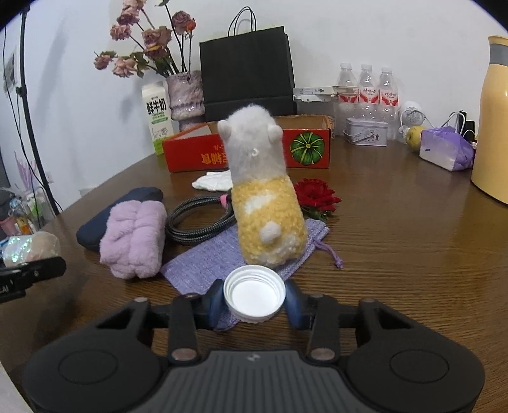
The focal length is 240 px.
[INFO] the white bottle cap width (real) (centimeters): 3.7
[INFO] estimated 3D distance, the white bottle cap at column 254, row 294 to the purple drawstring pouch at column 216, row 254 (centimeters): 8.5
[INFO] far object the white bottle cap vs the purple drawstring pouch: purple drawstring pouch
